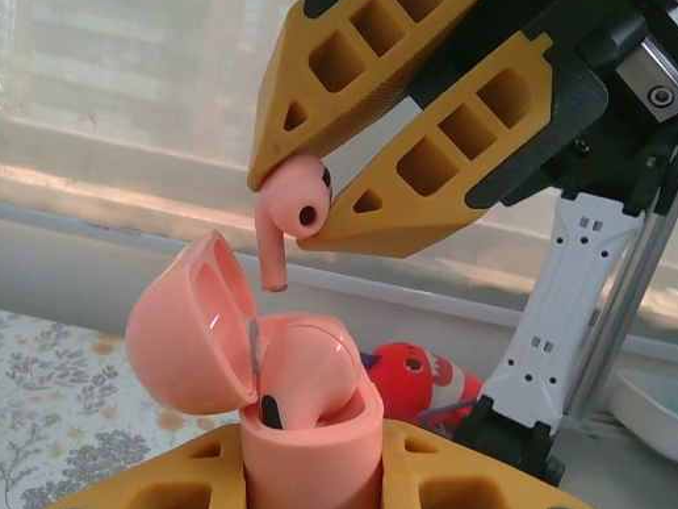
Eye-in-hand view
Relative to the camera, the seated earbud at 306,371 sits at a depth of 7.3 centimetres.
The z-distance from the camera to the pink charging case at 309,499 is 6.6 centimetres.
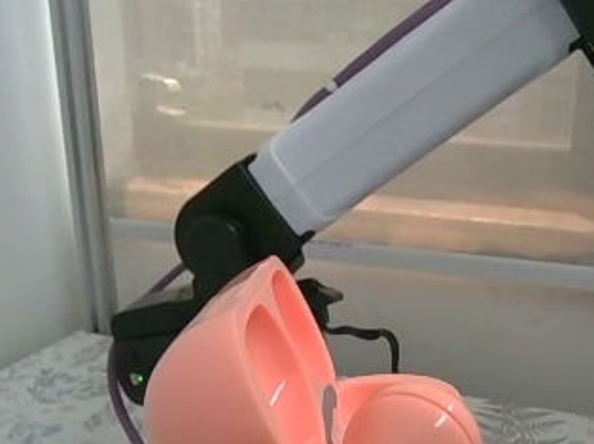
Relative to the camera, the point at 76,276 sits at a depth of 97.8 centimetres.
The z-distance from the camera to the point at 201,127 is 91.1 centimetres.
